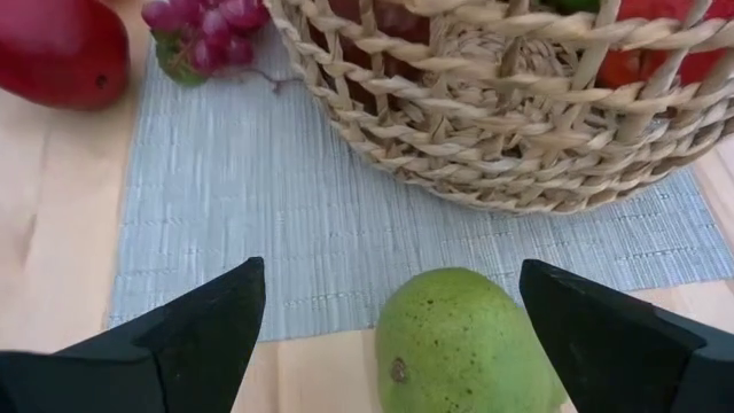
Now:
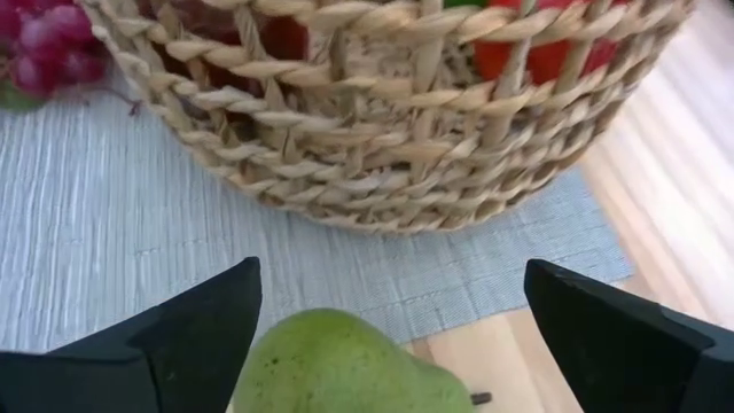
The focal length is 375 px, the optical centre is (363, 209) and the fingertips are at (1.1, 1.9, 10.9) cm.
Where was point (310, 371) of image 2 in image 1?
[463, 311]
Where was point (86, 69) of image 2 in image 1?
[242, 52]
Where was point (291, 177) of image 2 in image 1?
[433, 155]
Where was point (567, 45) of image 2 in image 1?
[721, 53]
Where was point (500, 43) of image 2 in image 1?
[658, 50]
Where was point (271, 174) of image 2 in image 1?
[411, 152]
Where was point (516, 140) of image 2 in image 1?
[649, 136]
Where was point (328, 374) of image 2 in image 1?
[479, 315]
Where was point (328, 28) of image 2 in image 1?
[511, 34]
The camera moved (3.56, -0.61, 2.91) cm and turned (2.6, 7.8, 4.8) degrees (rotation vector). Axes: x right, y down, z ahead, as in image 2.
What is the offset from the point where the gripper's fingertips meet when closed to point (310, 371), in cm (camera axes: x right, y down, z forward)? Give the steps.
In image 1: (463, 311)
Lens distortion: small
Corrected for the turn = (463, 311) rotated by (-2.6, -7.8, -4.8) degrees = (420, 320)
Shift in x = 420 - 310 = 110 px
Pixels from centre = 420 - 363 = 57 px
Depth = (focal length * move right - pixels from centre * move ahead) / shift = (375 * 3.56 - 57 * 2.91) / 110 = (1335 - 165.87) / 110 = 1169.13 / 110 = 10.6 cm
Right of the camera = (x - centre x) * depth / focal length = (310 - 363) * 10.6 / 375 = -1.5 cm
Down from the camera = (y - centre y) * depth / focal length = (371 - 209) * 10.6 / 375 = 4.6 cm
From the fingertips = (right, down, depth) - fingertips = (-1.5, 4.6, 10.6) - (1.1, 1.9, 10.9) = (-2.6, 2.7, -0.3) cm
Between the fingers? no
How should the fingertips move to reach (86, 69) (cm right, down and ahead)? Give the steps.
In image 1: (242, 52)
Lens distortion: small
Corrected for the turn = (242, 52) rotated by (-2.6, -7.8, -4.8) degrees = (173, 76)
Shift in x = 173 - 86 = 87 px
Pixels from centre = 173 - 363 = -190 px
Depth = (focal length * move right - pixels from centre * move ahead) / shift = (375 * 3.56 - (-190) * 2.91) / 87 = (1335 - (-552.9)) / 87 = 1887.9 / 87 = 21.7 cm
Right of the camera ≈ -16.2 cm
Down from the camera ≈ -8.2 cm
From the fingertips = (right, down, depth) - fingertips = (-16.2, -8.2, 21.7) - (1.1, 1.9, 10.9) = (-17.3, -10.1, 10.8) cm
Between the fingers? no
